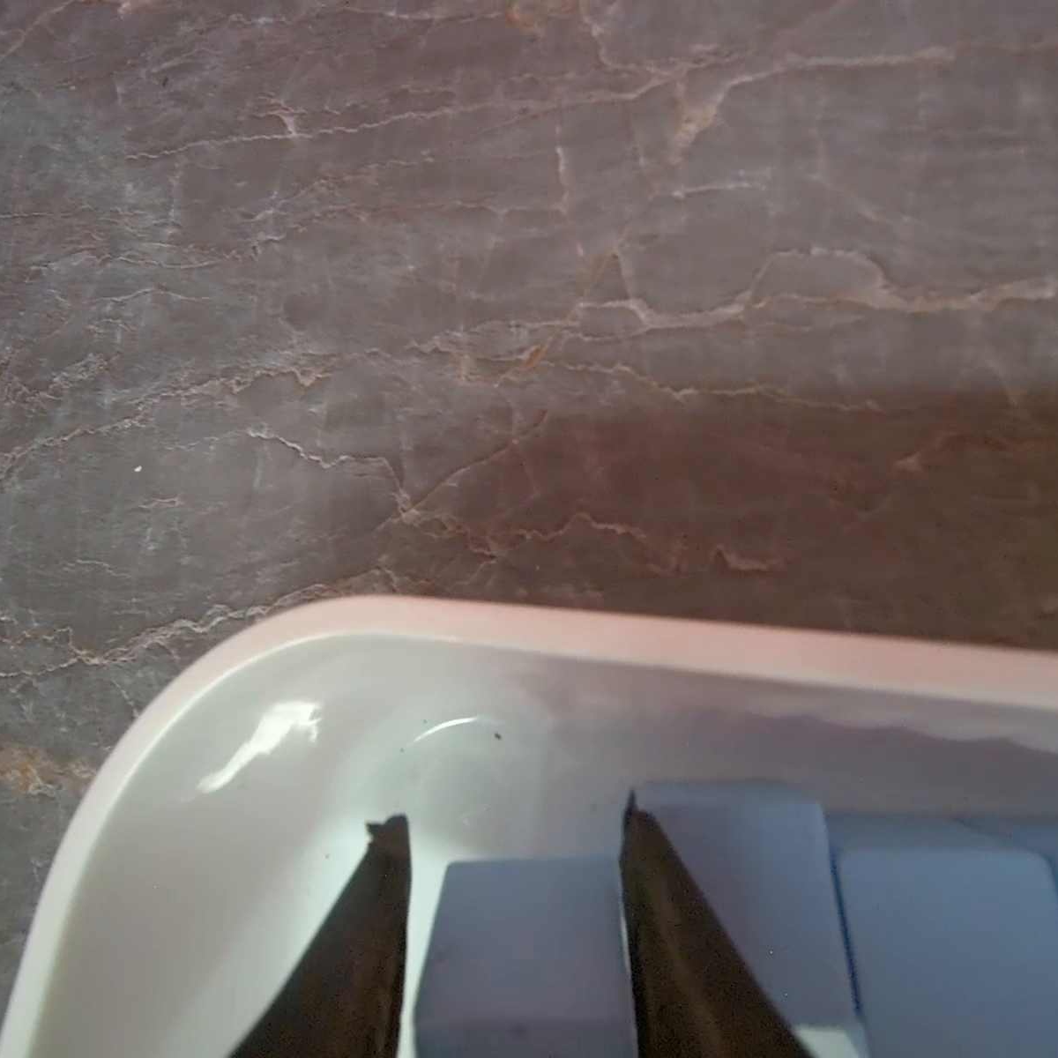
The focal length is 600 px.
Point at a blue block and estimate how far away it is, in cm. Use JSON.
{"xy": [523, 945], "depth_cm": 7.9}
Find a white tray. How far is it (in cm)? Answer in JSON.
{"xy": [498, 633], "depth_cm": 8.1}
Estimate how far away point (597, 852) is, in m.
0.126
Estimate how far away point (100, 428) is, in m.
0.192
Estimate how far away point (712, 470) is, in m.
0.146
